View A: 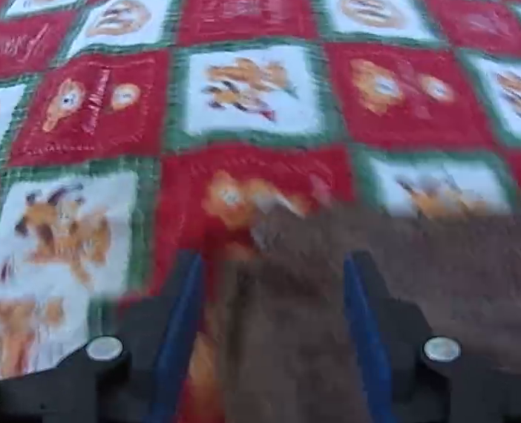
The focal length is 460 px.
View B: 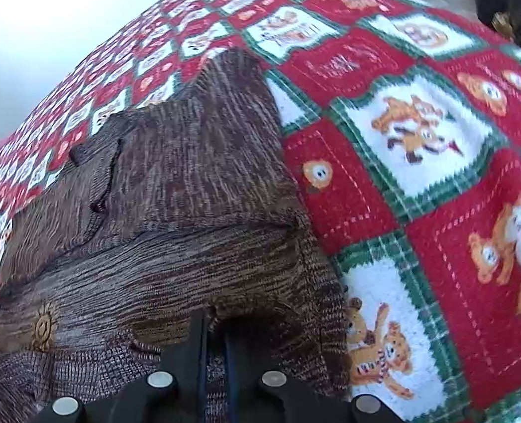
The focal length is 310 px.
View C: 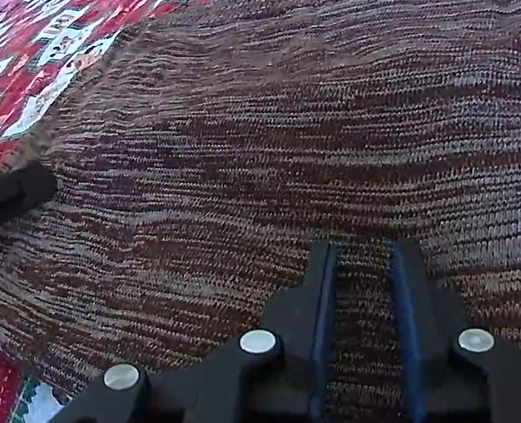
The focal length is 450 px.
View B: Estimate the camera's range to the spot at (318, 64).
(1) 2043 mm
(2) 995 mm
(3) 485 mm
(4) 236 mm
4
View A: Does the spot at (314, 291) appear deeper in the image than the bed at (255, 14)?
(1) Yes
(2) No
2
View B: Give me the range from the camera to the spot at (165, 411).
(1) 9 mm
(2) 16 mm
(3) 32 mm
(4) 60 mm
4
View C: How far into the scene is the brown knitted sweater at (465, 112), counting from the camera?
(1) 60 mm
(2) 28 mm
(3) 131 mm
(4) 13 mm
3
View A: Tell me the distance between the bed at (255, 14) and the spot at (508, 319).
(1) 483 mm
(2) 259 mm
2
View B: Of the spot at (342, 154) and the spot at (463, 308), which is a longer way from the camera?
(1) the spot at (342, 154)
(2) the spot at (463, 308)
1
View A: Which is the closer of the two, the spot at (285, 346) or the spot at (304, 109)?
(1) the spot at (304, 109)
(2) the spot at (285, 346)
2
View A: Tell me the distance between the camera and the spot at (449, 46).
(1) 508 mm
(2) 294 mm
2
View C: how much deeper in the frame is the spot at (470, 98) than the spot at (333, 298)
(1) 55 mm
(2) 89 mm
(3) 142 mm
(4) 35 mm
4
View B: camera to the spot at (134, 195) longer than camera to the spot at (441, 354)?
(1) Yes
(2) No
1
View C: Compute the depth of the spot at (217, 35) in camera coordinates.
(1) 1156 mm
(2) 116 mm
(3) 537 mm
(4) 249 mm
4
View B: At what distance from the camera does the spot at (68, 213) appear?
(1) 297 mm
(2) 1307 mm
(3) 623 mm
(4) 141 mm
1
